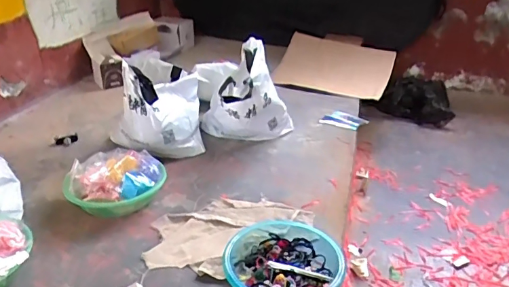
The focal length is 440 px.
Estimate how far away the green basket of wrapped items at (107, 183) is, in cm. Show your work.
Endpoints: (63, 194), (167, 173)
Real size ≈ 26.2 cm
Size in the image = √((167 - 63)² + (194 - 173)²) = 106 px
Depth = focal length · real size / size in the image = 440 · 26.2 / 106 = 108.8 cm
